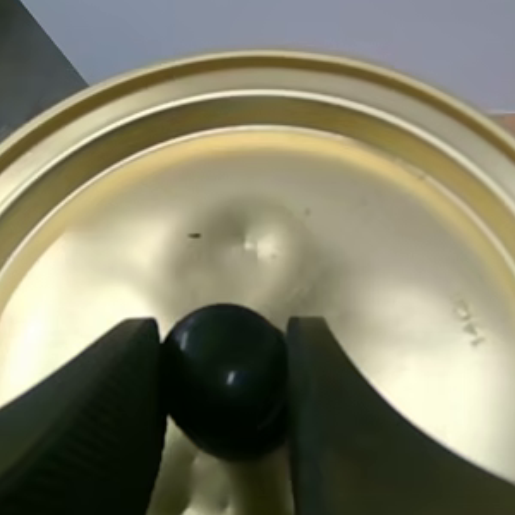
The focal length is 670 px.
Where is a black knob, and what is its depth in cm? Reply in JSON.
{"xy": [225, 363], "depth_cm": 11.5}
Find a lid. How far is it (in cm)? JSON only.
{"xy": [287, 186], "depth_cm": 16.1}
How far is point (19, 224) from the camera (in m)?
0.161
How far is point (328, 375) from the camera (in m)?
0.096
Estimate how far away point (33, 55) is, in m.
2.199
